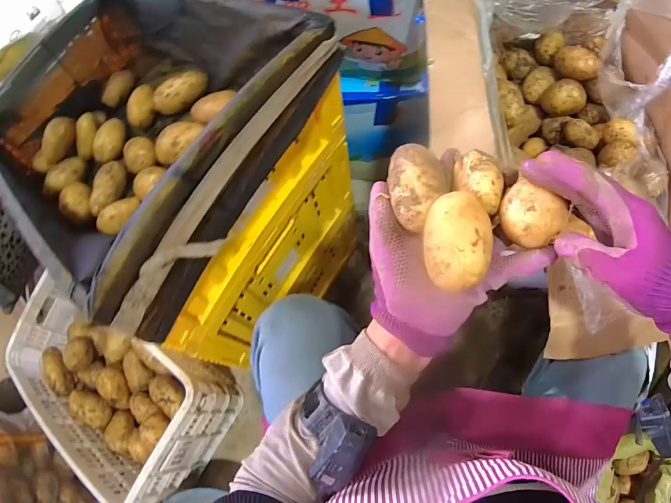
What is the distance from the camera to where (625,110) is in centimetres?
48.6

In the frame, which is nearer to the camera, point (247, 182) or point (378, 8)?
point (247, 182)

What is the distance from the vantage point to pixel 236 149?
378mm

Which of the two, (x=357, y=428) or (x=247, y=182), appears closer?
(x=357, y=428)

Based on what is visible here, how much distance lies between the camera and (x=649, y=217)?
199 mm

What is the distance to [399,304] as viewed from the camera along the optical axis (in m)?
0.30

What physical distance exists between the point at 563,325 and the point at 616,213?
21.5cm

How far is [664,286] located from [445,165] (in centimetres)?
21.0

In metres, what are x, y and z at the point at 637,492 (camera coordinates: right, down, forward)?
(0.615, 0.530, 0.531)

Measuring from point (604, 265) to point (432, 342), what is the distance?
0.15m

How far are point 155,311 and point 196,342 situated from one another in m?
0.12

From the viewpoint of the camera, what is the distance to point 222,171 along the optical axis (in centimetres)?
37.4

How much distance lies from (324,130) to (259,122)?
171mm

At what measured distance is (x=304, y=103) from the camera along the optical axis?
0.43 meters

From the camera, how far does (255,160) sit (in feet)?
1.34

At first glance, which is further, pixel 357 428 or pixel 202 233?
pixel 202 233

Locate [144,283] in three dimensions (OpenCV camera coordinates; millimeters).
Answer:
(-183, 28, 341)

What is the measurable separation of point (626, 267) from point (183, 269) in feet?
1.31

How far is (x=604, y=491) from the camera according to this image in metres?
0.46

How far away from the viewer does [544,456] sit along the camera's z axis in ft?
1.39

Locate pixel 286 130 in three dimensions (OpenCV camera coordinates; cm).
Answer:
(-5.9, -13.5, 42.9)

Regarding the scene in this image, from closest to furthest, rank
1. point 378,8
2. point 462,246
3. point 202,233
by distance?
point 462,246, point 202,233, point 378,8

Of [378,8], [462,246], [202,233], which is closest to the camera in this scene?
[462,246]
